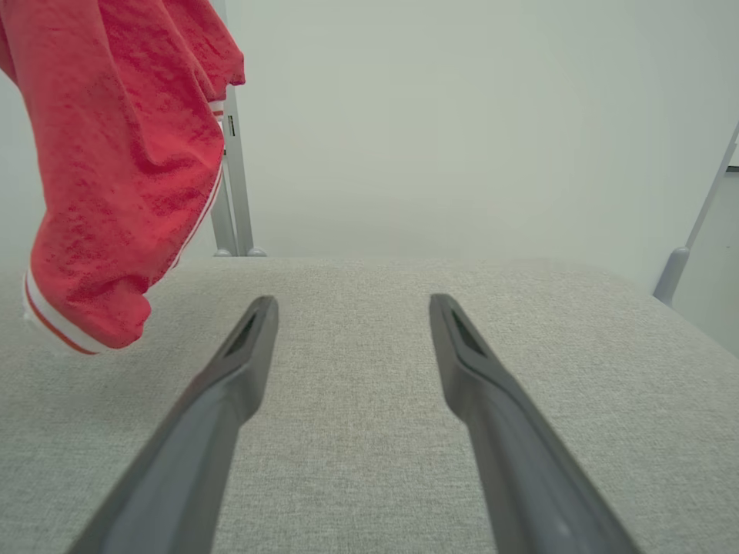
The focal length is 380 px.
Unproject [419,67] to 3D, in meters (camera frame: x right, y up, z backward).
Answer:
(0.086, 0.362, -0.659)

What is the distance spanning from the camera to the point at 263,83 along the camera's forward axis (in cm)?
64.5

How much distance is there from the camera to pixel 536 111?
71.2 centimetres

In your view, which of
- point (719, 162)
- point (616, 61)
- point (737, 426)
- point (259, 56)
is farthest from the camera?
point (719, 162)

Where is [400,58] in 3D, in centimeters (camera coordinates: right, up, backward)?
(5.3, 37.2, -64.9)

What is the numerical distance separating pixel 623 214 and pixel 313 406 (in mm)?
833

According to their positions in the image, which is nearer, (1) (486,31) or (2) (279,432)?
(2) (279,432)

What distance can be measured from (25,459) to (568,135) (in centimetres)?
87.3

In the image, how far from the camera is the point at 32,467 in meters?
0.203

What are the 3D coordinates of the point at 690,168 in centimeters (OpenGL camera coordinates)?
(64.3, 21.7, -79.1)

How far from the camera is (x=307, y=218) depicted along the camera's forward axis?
2.523ft

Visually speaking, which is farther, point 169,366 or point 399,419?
point 169,366

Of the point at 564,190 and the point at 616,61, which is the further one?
the point at 564,190

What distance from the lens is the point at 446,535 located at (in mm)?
196

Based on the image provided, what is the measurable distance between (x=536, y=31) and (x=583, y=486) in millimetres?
780

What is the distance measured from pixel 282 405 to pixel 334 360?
0.057 m

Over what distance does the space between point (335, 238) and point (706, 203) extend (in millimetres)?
774

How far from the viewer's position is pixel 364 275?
428 millimetres

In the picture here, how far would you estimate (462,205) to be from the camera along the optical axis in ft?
2.580

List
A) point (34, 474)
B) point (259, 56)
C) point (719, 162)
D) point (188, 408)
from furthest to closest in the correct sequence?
point (719, 162), point (259, 56), point (34, 474), point (188, 408)

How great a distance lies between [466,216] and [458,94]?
234 millimetres

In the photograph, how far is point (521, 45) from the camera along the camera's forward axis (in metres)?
0.657

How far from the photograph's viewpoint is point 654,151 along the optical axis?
30.18 inches
